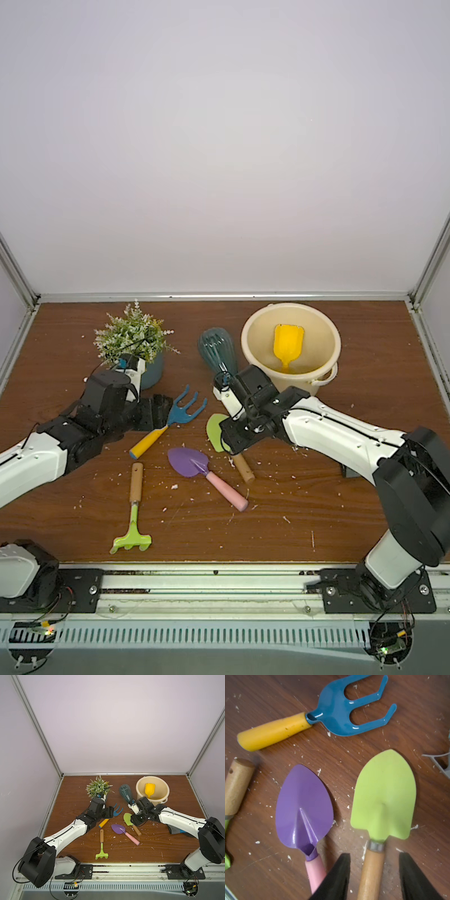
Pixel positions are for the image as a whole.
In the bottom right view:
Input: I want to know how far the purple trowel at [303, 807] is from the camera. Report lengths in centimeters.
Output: 18.8 centimeters
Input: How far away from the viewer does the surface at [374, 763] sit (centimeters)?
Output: 16.0 centimeters
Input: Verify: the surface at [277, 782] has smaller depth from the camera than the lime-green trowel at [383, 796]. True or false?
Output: false
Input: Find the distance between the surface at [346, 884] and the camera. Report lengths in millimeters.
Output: 87 millimeters
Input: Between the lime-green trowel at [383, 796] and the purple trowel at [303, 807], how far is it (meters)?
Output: 0.110 meters
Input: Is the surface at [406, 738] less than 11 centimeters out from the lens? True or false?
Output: false
